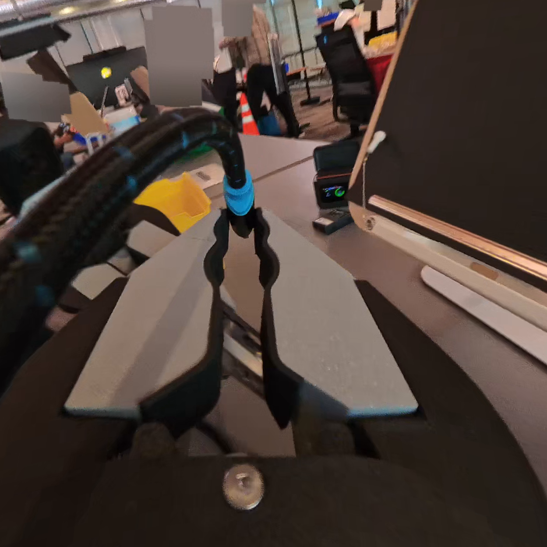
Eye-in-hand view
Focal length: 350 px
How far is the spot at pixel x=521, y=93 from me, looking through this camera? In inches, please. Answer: approx. 9.1 in
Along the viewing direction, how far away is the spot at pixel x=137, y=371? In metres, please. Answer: approx. 0.070 m
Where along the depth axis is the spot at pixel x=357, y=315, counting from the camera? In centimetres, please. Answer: approx. 8.7 cm
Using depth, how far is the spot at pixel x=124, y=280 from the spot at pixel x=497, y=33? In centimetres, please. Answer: approx. 30.0 cm
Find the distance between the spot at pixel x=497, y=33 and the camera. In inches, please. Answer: approx. 9.7 in
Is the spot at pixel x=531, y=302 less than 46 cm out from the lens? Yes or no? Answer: yes
